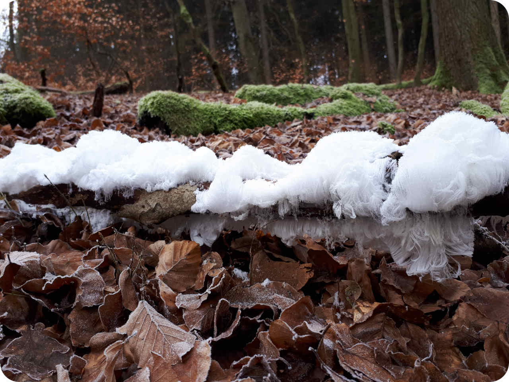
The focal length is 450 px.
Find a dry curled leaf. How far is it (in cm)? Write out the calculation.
Pixel: (179, 265)
Endpoints: (172, 289), (187, 240)
Span in pixels = √((187 - 172)² + (289 - 240)²) = 51 px
True span ≈ 5.7 cm
Depth = focal length · true span / span in pixels = 450 · 5.7 / 51 = 50.3 cm
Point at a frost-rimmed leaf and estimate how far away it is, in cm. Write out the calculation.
Pixel: (155, 336)
Endpoints: (127, 322), (187, 351)
Span in pixels = √((187 - 127)² + (351 - 322)²) = 67 px
True span ≈ 6.8 cm
Depth = focal length · true span / span in pixels = 450 · 6.8 / 67 = 45.7 cm
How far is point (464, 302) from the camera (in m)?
0.491
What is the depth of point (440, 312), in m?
0.494
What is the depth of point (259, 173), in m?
0.531
